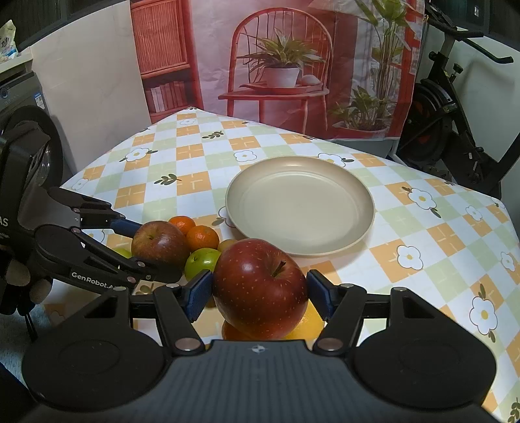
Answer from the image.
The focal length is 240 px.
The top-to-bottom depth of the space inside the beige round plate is 20 millimeters.
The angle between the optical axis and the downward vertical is 47°.
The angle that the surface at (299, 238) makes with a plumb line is 90°.
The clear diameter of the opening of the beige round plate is 178 millimeters.
